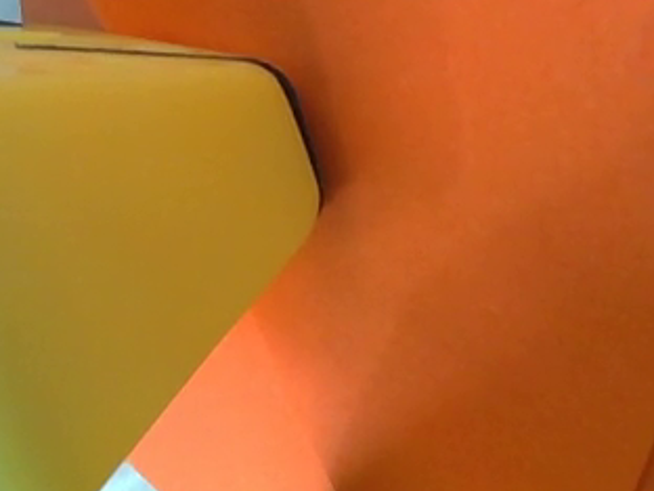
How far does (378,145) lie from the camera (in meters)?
0.07

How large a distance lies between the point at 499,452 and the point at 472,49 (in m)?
0.04

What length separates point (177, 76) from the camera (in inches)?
2.42

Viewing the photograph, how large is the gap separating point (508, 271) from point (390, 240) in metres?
0.01

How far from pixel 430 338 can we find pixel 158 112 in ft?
0.10

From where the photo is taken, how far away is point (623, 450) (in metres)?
0.06

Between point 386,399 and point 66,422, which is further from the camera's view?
point 386,399

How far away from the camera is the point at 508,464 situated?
0.07 meters

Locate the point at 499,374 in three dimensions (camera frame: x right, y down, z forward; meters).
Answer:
(0.014, 0.011, 0.069)

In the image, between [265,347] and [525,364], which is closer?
[525,364]

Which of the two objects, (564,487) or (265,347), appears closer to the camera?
(564,487)

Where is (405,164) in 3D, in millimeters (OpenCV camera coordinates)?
(7, -7, 69)

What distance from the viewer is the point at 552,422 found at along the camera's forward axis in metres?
0.07

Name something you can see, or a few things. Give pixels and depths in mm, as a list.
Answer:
- paper (546, 212): 61 mm

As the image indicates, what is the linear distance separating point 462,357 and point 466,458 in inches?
0.41

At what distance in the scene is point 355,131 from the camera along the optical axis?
0.234 ft

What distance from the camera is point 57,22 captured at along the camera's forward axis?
0.10 meters

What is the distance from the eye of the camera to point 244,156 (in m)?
0.07
